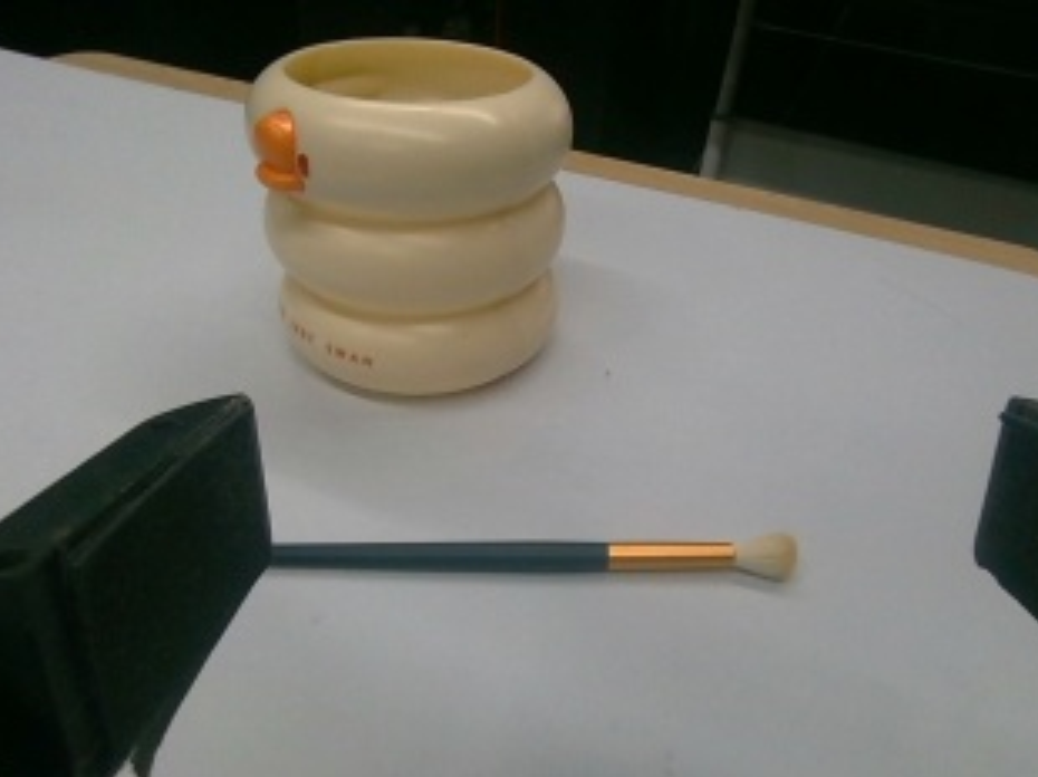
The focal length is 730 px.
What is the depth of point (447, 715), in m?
0.167
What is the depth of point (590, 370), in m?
0.279
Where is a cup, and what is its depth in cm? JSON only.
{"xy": [410, 209], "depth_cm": 20.6}
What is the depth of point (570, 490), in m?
0.226
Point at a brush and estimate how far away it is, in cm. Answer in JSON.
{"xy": [534, 557], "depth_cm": 19.9}
